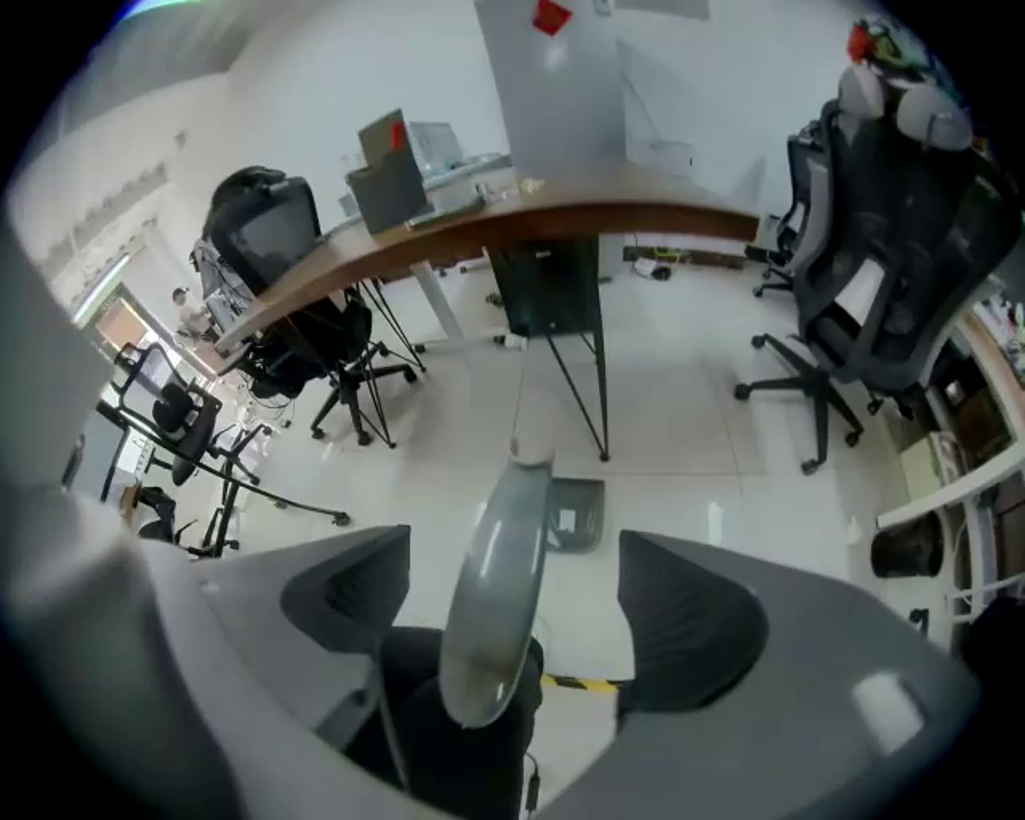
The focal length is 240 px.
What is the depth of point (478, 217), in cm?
17.6
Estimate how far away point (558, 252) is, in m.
0.850
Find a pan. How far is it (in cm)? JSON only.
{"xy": [570, 514], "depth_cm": 69.3}
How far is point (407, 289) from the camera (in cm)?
186.7
